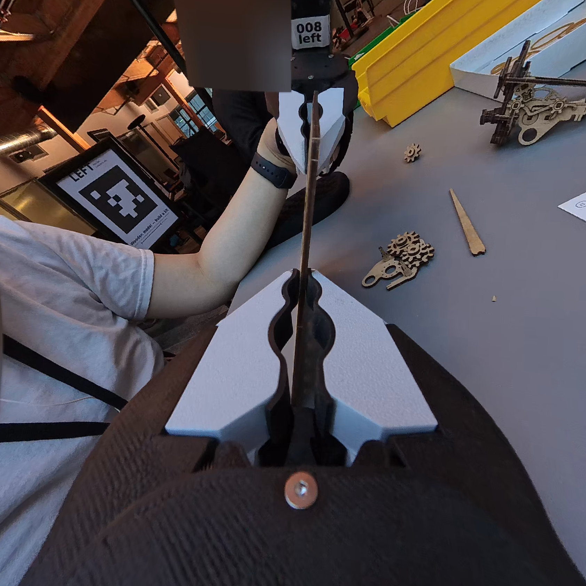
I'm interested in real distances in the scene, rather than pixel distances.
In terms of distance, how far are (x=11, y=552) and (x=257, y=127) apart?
124.9 cm

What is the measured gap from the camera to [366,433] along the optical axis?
64 mm

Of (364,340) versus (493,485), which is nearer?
(493,485)

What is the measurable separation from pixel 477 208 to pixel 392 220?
0.084 m

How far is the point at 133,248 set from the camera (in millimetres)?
418

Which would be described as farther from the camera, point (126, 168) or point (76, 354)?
point (126, 168)

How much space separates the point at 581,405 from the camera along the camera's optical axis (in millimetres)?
113

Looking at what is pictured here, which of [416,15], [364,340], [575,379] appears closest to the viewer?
[364,340]

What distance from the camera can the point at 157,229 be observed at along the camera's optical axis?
94.7cm

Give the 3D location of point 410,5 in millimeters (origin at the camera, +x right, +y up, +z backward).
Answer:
(544, 1324, -1277)

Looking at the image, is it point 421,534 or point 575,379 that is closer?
point 421,534

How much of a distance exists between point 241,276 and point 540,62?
429 mm

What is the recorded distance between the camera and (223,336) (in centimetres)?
9.2

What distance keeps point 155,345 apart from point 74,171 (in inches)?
26.53

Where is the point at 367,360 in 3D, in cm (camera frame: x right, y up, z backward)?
(2.2, -2.0, -8.1)

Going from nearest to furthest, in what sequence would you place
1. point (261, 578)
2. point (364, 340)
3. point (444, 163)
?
point (261, 578) < point (364, 340) < point (444, 163)

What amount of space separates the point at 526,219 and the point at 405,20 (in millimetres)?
1149

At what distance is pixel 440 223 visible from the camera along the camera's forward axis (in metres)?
0.246

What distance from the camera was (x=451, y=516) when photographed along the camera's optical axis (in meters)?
0.045

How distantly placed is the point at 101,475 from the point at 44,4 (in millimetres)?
6241

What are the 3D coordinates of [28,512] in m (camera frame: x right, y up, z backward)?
(-0.208, -0.174, -0.232)

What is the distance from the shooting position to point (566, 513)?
0.098 metres

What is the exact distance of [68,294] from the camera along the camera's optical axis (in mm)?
352
